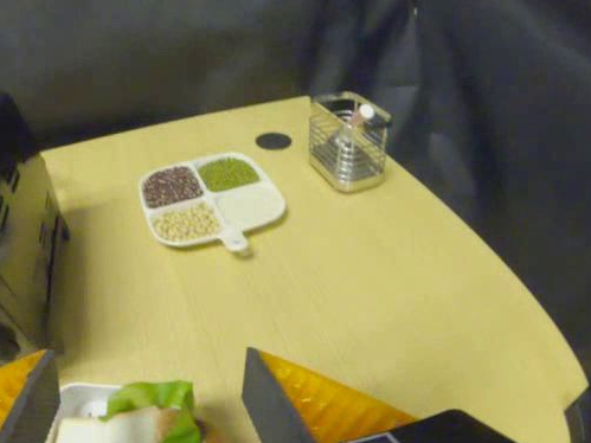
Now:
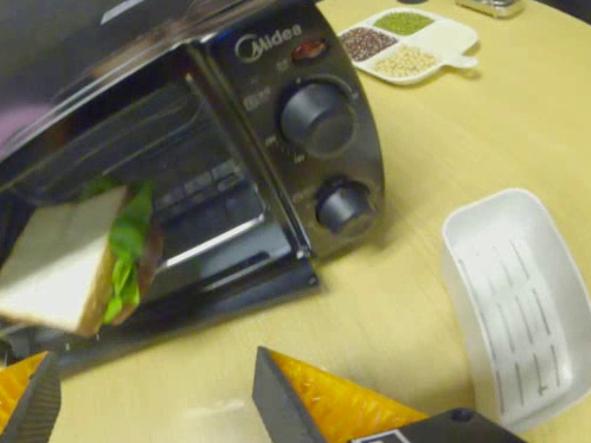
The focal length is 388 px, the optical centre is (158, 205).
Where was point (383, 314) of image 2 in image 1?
hidden
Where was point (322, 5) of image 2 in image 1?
[185, 122]
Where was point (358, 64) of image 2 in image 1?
[139, 208]
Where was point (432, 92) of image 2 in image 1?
[191, 261]
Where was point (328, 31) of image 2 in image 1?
out of view
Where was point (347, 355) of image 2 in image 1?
out of view
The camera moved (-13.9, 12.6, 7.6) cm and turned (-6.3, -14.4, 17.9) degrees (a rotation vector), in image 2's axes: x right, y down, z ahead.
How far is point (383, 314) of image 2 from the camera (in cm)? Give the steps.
In image 1: hidden, so can't triangulate
Depth: about 20.5 cm
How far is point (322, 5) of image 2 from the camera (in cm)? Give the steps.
In image 1: (185, 122)
Lens distortion: too large to triangulate
Depth: about 53.7 cm
